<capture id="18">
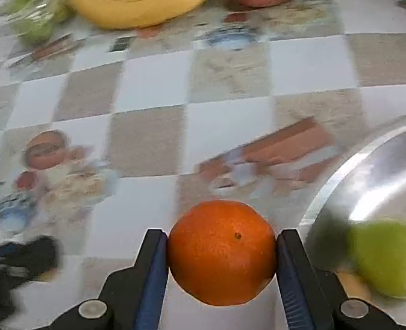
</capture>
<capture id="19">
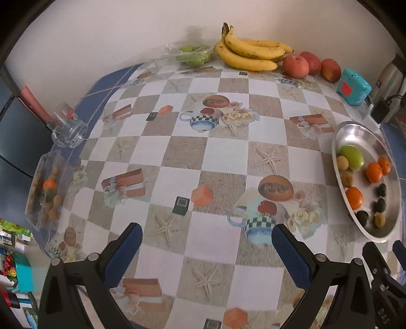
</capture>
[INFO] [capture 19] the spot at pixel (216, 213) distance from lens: 20.1 centimetres
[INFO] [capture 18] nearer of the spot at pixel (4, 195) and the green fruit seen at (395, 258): the green fruit seen at (395, 258)
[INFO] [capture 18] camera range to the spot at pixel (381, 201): 20.4 centimetres
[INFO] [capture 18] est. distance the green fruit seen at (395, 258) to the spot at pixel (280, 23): 23.0 centimetres
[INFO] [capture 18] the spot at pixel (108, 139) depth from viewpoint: 29.4 centimetres
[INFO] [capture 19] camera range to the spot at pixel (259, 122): 25.1 centimetres
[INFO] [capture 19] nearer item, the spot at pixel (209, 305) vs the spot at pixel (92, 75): the spot at pixel (209, 305)
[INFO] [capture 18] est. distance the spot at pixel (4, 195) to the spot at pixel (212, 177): 19.2 centimetres
